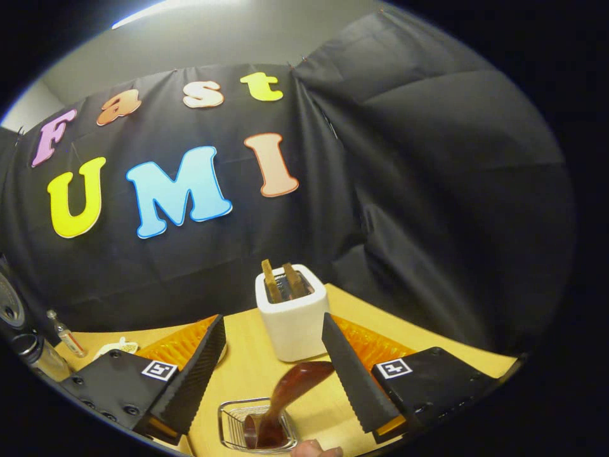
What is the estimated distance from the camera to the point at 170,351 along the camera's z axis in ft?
0.230

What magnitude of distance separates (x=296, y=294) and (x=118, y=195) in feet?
2.231

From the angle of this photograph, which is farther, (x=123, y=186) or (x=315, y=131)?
(x=315, y=131)

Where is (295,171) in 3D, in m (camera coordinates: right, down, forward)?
(-0.030, -0.271, 0.815)

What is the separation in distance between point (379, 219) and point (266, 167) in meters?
0.499

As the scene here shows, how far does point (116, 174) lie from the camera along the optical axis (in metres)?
0.460

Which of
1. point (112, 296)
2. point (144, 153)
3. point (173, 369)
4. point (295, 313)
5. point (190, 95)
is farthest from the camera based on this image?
point (190, 95)

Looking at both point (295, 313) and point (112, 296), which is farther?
point (112, 296)

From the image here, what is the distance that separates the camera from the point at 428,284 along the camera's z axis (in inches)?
23.59

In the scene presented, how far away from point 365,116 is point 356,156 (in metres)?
0.208

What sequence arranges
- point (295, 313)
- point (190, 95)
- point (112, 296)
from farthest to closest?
point (190, 95) → point (112, 296) → point (295, 313)

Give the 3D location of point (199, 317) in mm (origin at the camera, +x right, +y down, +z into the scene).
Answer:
(-353, 351, 571)

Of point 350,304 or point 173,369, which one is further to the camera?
point 350,304

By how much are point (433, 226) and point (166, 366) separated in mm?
759

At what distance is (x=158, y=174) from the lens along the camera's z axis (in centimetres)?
54.6

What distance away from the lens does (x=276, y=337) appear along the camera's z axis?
297mm

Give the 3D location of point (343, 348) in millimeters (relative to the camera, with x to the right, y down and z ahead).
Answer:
(25, 76, 95)

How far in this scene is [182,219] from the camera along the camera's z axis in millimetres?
579

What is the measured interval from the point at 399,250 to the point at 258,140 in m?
0.739

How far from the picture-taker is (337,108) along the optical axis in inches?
32.07

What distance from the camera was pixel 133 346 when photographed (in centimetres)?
32.5

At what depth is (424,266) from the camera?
0.631 metres

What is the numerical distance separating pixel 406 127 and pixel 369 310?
0.680 meters
